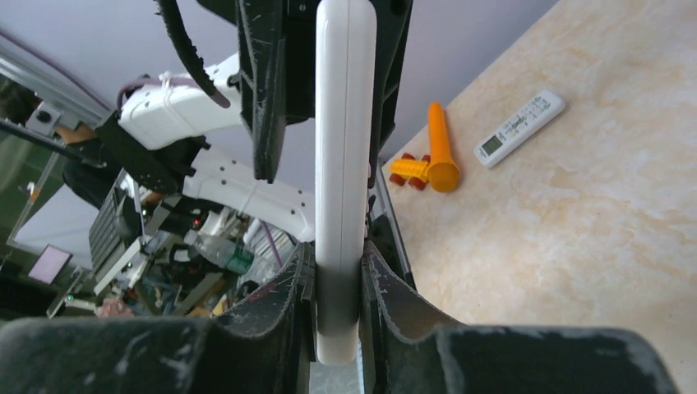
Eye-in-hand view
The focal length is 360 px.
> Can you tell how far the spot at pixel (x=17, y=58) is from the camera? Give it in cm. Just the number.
64.0
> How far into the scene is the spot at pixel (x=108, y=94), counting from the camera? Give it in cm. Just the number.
70.2
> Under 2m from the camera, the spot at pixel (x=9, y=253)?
no
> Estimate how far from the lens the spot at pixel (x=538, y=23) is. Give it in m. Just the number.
0.618
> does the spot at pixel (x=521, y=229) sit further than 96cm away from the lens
no
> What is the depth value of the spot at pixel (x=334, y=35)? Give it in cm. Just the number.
9.2
